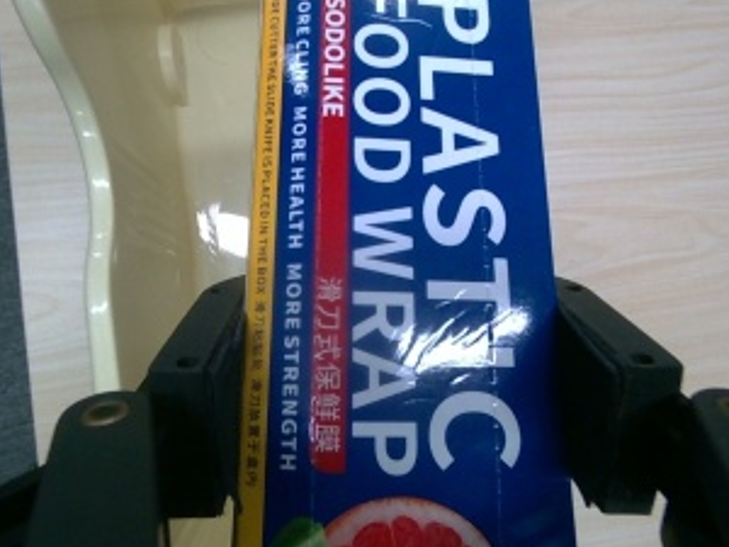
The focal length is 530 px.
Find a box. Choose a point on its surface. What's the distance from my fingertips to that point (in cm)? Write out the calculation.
Where the fingertips would meet: pixel (388, 310), depth ≈ 11.2 cm
Box: pixel (402, 477), depth ≈ 8.1 cm
Forward = object depth - fingertip depth = 8.1 - 11.2 = -3.1 cm
Right of the fingertips ≈ -0.1 cm
Down from the fingertips ≈ 2.4 cm
Straight-line distance = √(forward² + right² + down²) = √((-3.1)² + (-0.1)² + 2.4²) = 3.9 cm
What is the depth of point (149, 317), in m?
0.25
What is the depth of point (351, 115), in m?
0.10
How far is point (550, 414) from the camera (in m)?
0.09
